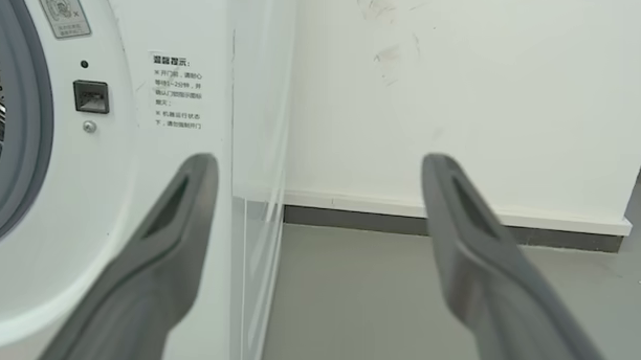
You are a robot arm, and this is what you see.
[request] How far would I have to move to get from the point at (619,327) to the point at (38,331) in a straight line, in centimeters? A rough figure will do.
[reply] around 89 cm
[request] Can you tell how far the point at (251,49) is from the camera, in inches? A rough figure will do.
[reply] around 15 in
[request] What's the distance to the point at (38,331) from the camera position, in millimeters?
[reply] around 427 mm
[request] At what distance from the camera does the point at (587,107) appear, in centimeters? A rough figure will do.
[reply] around 96 cm
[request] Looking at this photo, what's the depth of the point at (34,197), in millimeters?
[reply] around 394 mm
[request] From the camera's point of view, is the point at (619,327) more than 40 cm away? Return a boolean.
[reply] true
